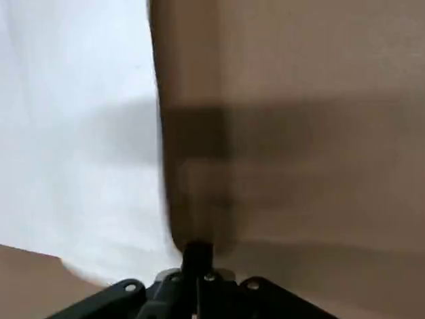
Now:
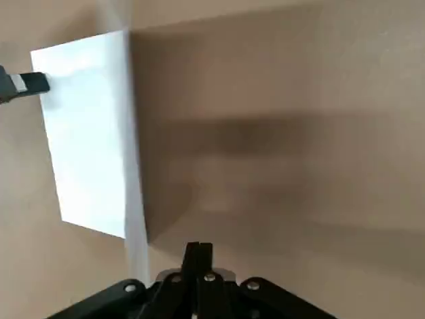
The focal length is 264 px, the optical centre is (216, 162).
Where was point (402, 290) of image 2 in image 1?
[346, 307]
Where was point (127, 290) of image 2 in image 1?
on the gripper
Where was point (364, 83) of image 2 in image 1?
[286, 43]
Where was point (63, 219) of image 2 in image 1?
out of view
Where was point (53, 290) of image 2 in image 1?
out of view
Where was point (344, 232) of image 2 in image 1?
[276, 239]
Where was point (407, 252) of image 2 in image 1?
[350, 261]
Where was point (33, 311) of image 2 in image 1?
out of view
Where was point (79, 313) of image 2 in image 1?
on the gripper
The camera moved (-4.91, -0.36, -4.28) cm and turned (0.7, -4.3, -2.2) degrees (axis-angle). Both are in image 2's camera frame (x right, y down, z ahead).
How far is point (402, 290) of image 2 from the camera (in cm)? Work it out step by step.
Same point in image 1: (346, 307)
Lens distortion: small
Corrected for the turn = (346, 307) rotated by (-0.7, 4.3, 2.2) degrees = (367, 323)
Disparity in x = 367 − 402 = -35 px
Pixels from centre = 367 − 216 = 151 px
Depth = (focal length × move right − pixels from centre × move ahead) ÷ disparity = (264 × (-4.91) − 151 × (-4.28)) ÷ (-35) = (-1296.24 − (-646.28)) ÷ (-35) = -649.96 ÷ (-35) = 18.6 cm
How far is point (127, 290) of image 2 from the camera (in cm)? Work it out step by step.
Same point in image 1: it moves with the camera, so can't triangulate
Estimated depth ≈ 10.0 cm
